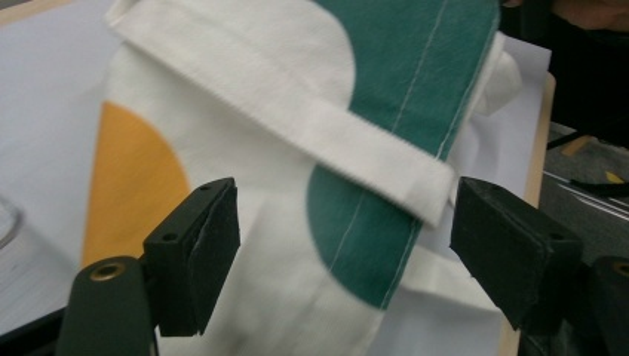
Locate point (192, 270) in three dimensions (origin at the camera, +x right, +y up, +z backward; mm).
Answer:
(-26, -20, -68)

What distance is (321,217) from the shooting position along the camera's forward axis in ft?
0.457

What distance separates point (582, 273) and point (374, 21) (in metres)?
0.129

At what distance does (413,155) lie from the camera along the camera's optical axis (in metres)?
0.138

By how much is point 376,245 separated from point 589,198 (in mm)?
1384

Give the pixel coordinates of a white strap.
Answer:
(327,134)

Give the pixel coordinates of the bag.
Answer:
(297, 149)

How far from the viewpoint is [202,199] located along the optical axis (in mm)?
84

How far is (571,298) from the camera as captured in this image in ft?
0.222

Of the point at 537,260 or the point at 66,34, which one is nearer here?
the point at 537,260

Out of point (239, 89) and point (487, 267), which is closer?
point (487, 267)

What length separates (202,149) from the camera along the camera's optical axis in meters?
0.154

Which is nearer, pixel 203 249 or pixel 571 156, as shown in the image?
pixel 203 249

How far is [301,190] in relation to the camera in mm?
144

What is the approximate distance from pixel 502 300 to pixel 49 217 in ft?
0.809

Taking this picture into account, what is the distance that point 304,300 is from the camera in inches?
5.31

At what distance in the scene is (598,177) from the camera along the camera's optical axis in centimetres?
122.1

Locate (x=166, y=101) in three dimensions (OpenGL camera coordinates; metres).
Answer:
(-0.071, 0.037, -0.153)

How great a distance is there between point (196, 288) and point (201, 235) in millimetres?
12
